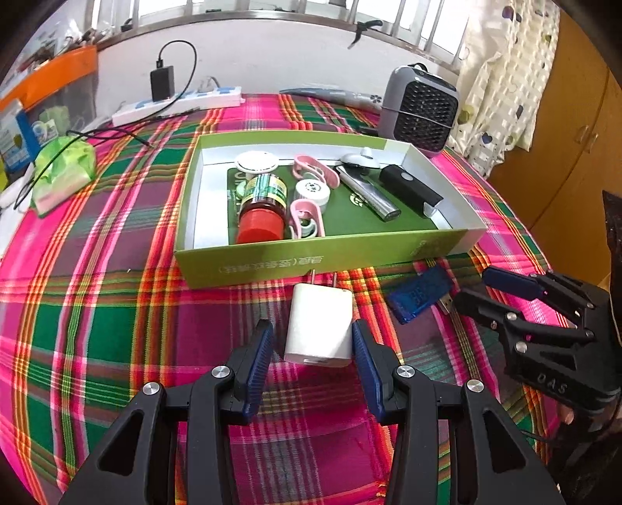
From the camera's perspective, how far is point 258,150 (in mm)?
213

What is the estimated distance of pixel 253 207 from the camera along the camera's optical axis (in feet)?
0.450

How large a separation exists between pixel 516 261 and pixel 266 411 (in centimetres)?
30.0

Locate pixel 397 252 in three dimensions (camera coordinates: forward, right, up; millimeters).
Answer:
(157, 60, 8)

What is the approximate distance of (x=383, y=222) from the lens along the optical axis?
194mm

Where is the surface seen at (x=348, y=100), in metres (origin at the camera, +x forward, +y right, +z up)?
(0.405, 0.080, 0.337)

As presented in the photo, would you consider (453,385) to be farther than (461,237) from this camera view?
No

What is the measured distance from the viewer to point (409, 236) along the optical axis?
0.143 m

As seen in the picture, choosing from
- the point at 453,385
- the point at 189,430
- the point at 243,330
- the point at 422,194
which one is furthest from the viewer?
the point at 422,194

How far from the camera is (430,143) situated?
28.7 centimetres

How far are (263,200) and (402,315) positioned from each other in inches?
4.28

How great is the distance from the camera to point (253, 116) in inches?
12.38

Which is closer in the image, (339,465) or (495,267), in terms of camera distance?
(339,465)

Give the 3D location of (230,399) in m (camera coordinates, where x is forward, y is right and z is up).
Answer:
(0.069, -0.027, -0.046)

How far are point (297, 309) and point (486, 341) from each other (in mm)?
149

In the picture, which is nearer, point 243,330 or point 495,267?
point 243,330

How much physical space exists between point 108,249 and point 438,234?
0.247 m

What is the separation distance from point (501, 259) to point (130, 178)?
1.345 ft

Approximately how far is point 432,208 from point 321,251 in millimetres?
131

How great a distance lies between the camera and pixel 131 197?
17.1cm

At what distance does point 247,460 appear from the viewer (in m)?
0.083

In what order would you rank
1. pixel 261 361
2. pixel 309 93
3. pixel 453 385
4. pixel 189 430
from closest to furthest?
pixel 189 430
pixel 453 385
pixel 261 361
pixel 309 93

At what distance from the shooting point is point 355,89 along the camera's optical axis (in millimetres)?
541
